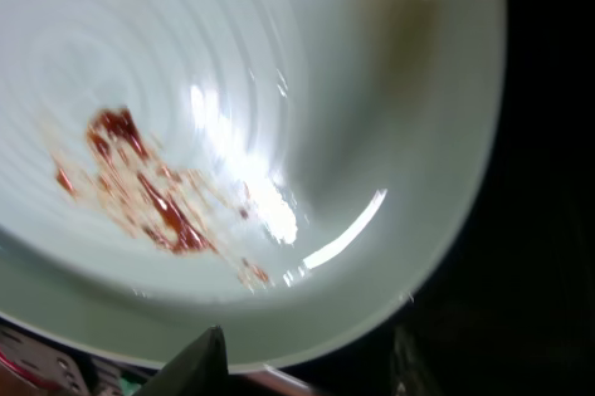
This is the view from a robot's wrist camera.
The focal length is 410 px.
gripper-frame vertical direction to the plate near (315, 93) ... up
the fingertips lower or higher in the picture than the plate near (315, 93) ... lower
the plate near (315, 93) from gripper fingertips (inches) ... 2.4
